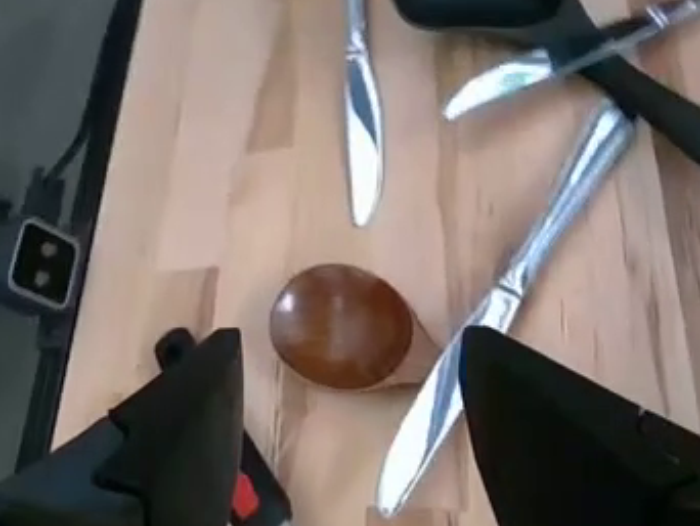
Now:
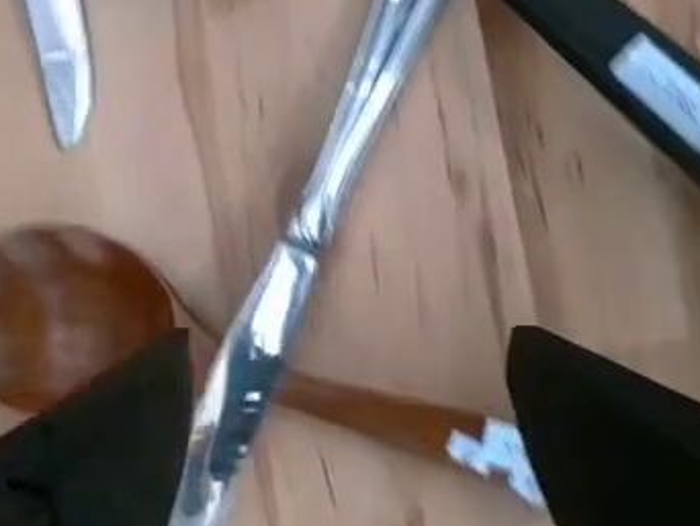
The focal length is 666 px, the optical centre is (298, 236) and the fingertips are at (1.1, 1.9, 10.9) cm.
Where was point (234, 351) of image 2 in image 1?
[446, 360]
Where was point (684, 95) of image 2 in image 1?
out of view
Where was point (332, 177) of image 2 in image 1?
[534, 250]
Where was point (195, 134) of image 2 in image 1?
[443, 221]
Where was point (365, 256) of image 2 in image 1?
[554, 307]
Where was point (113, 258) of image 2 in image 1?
[379, 287]
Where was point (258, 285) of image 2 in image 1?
[474, 316]
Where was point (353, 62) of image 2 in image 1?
[556, 182]
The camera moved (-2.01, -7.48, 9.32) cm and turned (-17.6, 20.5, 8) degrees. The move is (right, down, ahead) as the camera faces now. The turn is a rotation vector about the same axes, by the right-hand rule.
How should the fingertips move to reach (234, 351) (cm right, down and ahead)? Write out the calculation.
In image 1: (446, 360)
Lens distortion: small
Corrected for the turn = (446, 360) rotated by (17.6, -20.5, -8) degrees = (205, 147)
Parallax in y = 147 − 351 = -204 px
Pixels from centre = 147 − 236 = -89 px
Depth = (focal length × move down − pixels from centre × move ahead) ÷ parallax = (666 × (-7.48) − (-89) × 9.32) ÷ (-204) = (-4981.68 − (-829.48)) ÷ (-204) = -4152.2 ÷ (-204) = 20.4 cm
Right of the camera = (x − centre x) × depth ÷ focal length = (234 − 298) × 20.4 ÷ 666 = -2.0 cm
Down from the camera = (y − centre y) × depth ÷ focal length = (351 − 236) × 20.4 ÷ 666 = 3.5 cm
Offset = (right, down, depth) − fingertips = (-2.0, 3.5, 20.4) − (1.1, 1.9, 10.9) = (-3.1, 1.6, 9.5) cm
Is that point where the fingertips would close? no
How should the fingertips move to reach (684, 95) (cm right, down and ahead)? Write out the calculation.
In image 1: out of view, so can't triangulate
Depth by eye ≈ 17.7 cm
Right of the camera ≈ 10.4 cm
Down from the camera ≈ -3.8 cm
Offset = (right, down, depth) − fingertips = (10.4, -3.8, 17.7) − (1.1, 1.9, 10.9) = (9.3, -5.7, 6.8) cm
Is that point where the fingertips would close? no
